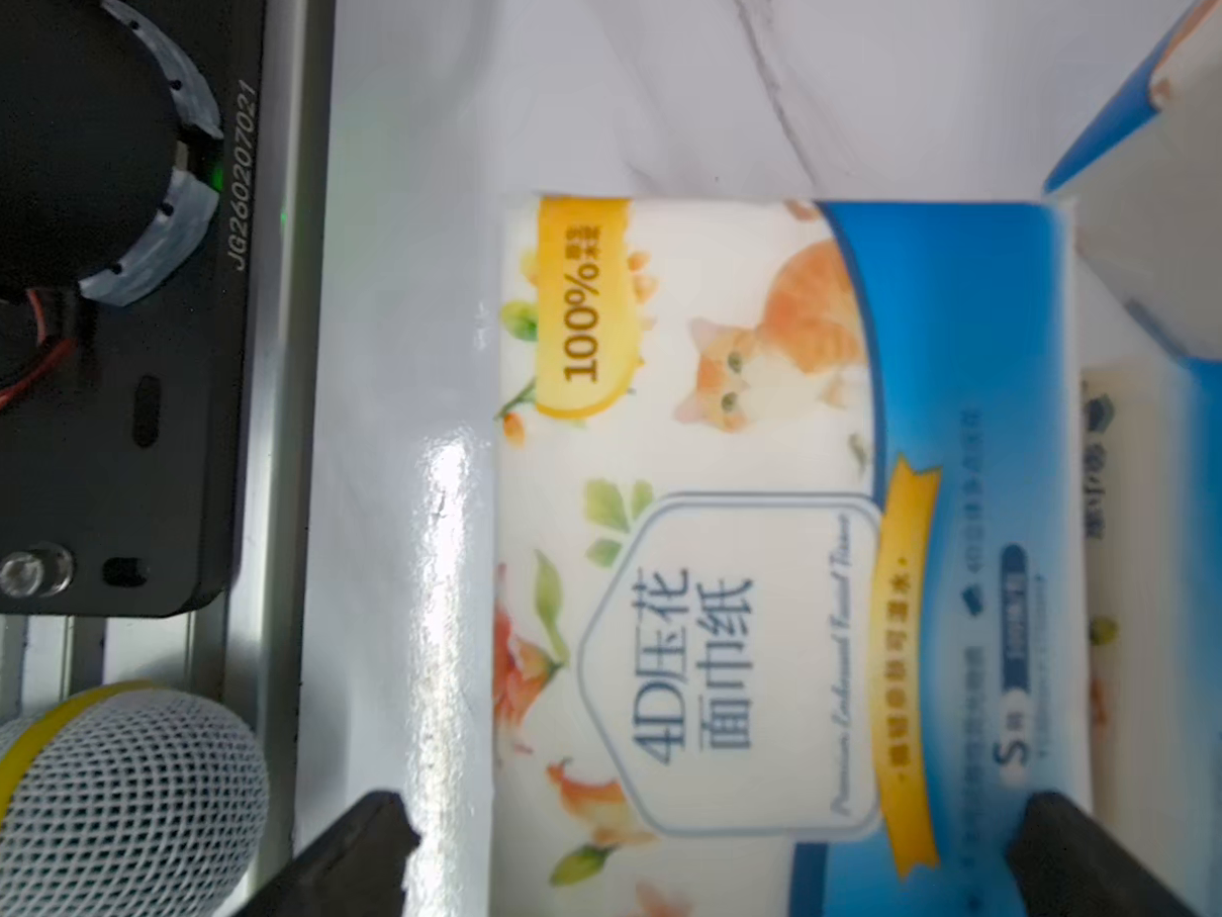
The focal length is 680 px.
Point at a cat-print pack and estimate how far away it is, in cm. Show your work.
Position in the image: (782, 680)
Endpoints: (494, 641), (1082, 639)
Span in the image = √((1082 − 494)² + (641 − 639)²) = 588 px
Physical span ≈ 8.4 cm
Depth = focal length × physical span ÷ span in the image = 680 × 8.4 ÷ 588 = 9.7 cm
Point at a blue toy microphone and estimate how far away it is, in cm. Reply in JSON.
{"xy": [35, 857], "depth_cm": 11.7}
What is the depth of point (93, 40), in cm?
13.1
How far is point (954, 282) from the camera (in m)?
0.100
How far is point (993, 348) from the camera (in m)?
0.099
